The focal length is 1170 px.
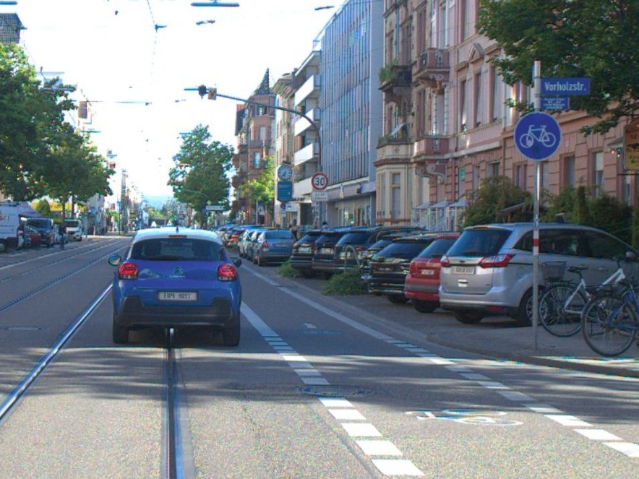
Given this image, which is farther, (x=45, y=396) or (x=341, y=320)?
(x=341, y=320)

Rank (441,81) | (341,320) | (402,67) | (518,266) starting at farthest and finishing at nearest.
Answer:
(402,67) → (441,81) → (341,320) → (518,266)

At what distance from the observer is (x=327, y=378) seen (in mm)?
12034

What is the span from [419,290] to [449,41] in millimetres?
33130

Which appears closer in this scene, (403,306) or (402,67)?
(403,306)

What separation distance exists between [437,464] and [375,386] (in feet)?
12.2

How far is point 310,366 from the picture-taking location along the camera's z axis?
1308 centimetres

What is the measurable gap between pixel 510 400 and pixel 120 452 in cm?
430

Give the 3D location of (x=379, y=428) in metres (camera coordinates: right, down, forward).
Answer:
(0.45, 1.39, 9.10)

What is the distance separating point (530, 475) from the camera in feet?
24.8

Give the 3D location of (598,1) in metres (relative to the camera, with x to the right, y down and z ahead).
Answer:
(5.71, -4.69, 24.72)

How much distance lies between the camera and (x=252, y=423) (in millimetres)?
9201

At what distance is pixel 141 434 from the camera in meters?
8.67

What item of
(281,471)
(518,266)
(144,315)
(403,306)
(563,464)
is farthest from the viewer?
(403,306)

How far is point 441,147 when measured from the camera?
176 ft

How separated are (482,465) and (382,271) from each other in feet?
56.0

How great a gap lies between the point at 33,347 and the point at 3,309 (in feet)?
22.9

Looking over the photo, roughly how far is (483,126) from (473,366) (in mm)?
35350

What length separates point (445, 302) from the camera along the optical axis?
2003 cm

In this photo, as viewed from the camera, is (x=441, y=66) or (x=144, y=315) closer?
(x=144, y=315)

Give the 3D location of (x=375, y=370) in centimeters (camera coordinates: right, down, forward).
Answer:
(60, 136, 1282)

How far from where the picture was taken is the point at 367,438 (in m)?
8.68

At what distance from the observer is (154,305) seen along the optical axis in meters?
14.5
